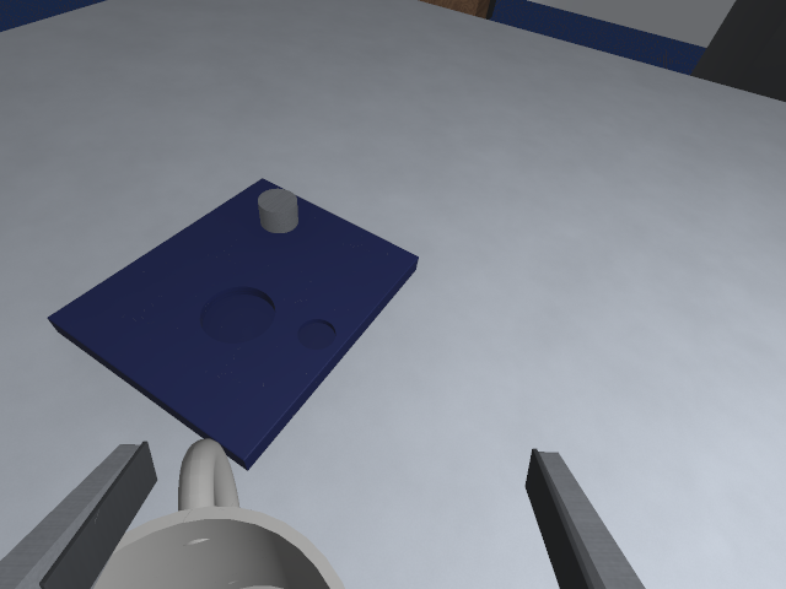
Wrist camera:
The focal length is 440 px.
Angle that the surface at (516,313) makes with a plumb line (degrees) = 90°
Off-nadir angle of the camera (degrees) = 41°
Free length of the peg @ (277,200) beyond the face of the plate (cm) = 1.9 cm
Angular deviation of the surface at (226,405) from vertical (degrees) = 90°
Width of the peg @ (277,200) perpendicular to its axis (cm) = 2.8 cm
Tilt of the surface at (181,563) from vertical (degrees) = 0°
